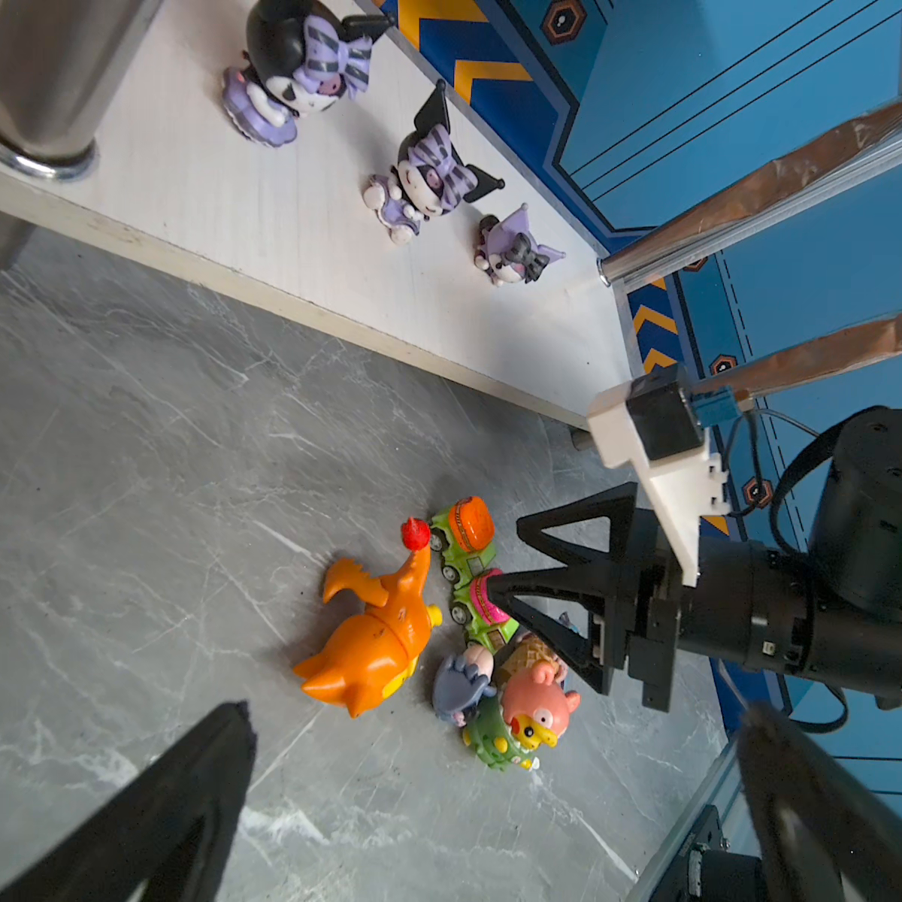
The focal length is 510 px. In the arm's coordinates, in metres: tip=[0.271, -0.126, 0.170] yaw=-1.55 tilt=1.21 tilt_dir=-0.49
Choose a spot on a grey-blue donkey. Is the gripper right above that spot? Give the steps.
Grey-blue donkey: pixel (460, 682)
Where the gripper would land: (133, 734)
Offset right in the image: about 0.147 m
Offset up in the image: about 0.022 m
Image right, in the arm's axes = (cos(yaw), sin(yaw)) = (cos(-1.55), sin(-1.55)) = (0.021, -1.000)
Image up, in the arm's axes = (-sin(yaw), cos(yaw)) = (1.000, 0.021)
Move = offset right * image right + offset up * image up = 0.147 * (0.021, -1.000) + 0.022 * (1.000, 0.021) = (0.025, -0.147) m
Goal = tip + move = (0.271, -0.126) + (0.025, -0.147) = (0.296, -0.273) m
Length of the move = sqrt(0.025^2 + (-0.147)^2) = 0.149 m
Lined up (within 0.02 m)? 0.149 >= 0.02, so no
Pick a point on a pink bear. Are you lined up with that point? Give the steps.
Pink bear: pixel (539, 696)
Where the gripper would land: (133, 734)
Offset right in the image: about 0.182 m
Offset up in the image: about 0.016 m
Image right, in the arm's axes = (cos(yaw), sin(yaw)) = (cos(-1.55), sin(-1.55)) = (0.021, -1.000)
Image up, in the arm's axes = (-sin(yaw), cos(yaw)) = (1.000, 0.021)
Move = offset right * image right + offset up * image up = 0.182 * (0.021, -1.000) + 0.016 * (1.000, 0.021) = (0.020, -0.182) m
Goal = tip + move = (0.271, -0.126) + (0.020, -0.182) = (0.291, -0.308) m
Length of the move = sqrt(0.020^2 + (-0.182)^2) = 0.183 m
Lined up (within 0.02 m)? 0.183 >= 0.02, so no
